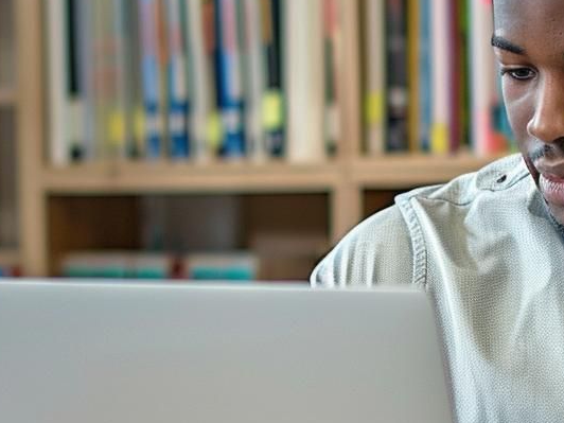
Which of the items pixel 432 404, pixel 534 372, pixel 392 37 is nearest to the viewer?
pixel 432 404

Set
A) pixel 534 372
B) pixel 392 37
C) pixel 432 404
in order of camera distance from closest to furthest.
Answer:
pixel 432 404
pixel 534 372
pixel 392 37

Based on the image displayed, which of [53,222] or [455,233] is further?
[53,222]

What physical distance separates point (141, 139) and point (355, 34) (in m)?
0.42

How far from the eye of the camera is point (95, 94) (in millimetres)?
2921

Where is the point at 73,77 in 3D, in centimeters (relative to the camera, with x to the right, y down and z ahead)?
(-33, -21, 294)

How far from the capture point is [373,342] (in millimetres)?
937

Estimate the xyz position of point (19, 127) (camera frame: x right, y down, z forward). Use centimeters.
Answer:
(-42, -13, 295)

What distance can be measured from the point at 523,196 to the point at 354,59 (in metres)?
1.17

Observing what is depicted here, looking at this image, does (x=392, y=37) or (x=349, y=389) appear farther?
(x=392, y=37)

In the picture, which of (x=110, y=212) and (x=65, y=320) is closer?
(x=65, y=320)

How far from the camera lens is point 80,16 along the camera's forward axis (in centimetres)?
293

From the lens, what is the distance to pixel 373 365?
94 centimetres

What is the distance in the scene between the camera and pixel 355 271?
159 centimetres

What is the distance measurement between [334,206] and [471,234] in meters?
1.17

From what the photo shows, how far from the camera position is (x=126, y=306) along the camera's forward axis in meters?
1.00

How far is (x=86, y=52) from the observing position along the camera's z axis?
293 cm

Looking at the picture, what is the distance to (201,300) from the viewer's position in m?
0.97

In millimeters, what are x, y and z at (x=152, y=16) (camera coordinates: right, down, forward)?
(-204, -307, 2885)

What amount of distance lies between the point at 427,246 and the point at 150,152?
4.51ft

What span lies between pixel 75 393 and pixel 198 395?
0.08 m

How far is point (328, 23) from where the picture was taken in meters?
2.75

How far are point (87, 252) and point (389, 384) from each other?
7.03 feet
